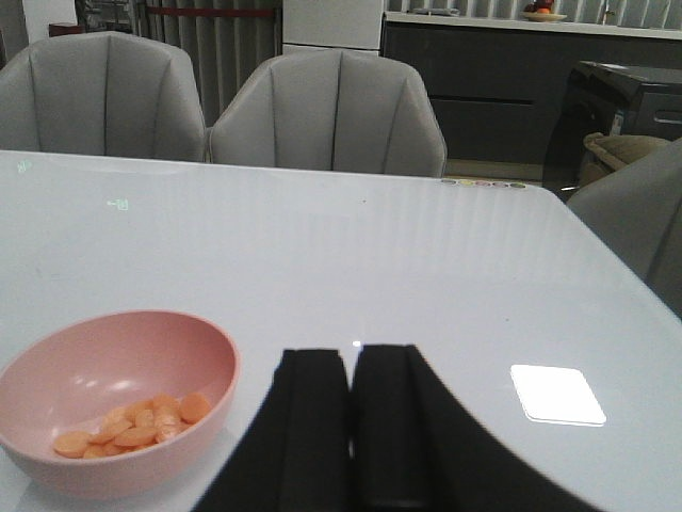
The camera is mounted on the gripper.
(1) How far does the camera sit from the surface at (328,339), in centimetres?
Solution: Maybe 45.4 cm.
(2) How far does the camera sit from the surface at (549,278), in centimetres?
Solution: It's roughly 58.5 cm from the lens.
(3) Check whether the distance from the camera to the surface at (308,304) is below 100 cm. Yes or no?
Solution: yes
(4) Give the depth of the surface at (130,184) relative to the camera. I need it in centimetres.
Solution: 78.1 cm or so.
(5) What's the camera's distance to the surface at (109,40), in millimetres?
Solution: I'd say 1163 mm.
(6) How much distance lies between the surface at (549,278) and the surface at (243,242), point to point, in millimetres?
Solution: About 350 mm apart.
